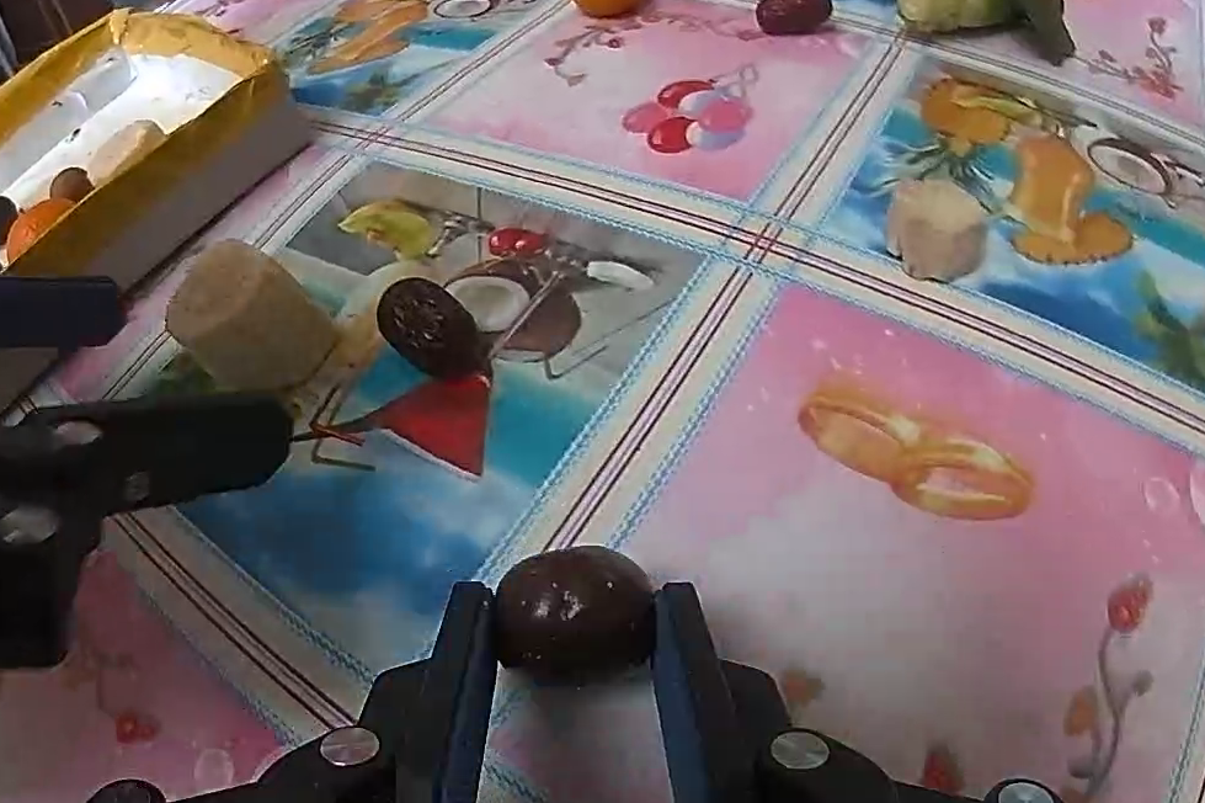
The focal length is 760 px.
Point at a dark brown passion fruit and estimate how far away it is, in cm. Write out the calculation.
Pixel: (572, 609)
Edge pixels: (572, 548), (578, 681)
Apparent size = √((578 - 572)² + (681 - 548)²) = 133 px
Actual size ≈ 2.1 cm
Depth = focal length × actual size / apparent size = 760 × 2.1 / 133 = 12.0 cm
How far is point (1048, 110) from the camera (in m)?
0.213
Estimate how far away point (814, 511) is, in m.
0.142
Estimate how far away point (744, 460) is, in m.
0.152
